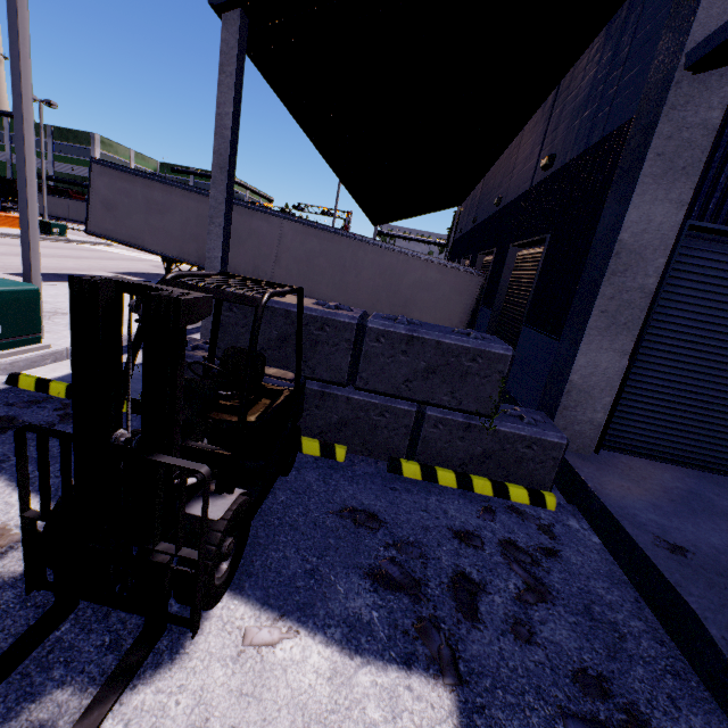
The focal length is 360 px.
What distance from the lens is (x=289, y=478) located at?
428cm

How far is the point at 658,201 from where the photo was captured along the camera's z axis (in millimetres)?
4688

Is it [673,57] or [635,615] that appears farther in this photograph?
[673,57]

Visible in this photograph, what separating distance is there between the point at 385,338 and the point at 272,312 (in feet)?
5.00

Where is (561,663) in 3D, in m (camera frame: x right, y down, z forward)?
(1.47, 2.23, 2.71)

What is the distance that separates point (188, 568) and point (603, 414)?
566 cm

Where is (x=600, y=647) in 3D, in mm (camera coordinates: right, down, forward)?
(1876, 2255, 2893)

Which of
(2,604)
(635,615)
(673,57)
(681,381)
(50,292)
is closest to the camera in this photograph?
(2,604)

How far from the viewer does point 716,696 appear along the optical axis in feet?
8.70

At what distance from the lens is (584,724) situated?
2.34 meters

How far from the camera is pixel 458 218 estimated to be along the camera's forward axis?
25.8m

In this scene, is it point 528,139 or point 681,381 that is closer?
point 681,381

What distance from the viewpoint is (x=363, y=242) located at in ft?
43.4

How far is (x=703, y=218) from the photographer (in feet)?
15.9

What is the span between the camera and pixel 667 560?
138 inches

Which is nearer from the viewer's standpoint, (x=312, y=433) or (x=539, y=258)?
(x=312, y=433)

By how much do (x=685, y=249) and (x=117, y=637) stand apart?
295 inches

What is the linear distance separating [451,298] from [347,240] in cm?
434

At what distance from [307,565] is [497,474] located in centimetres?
298

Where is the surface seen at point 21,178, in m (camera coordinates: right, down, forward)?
(-5.56, -3.01, 5.90)

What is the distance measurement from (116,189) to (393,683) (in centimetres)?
1724

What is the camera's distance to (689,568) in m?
3.44

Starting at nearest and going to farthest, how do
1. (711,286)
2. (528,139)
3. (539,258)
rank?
(711,286) → (539,258) → (528,139)
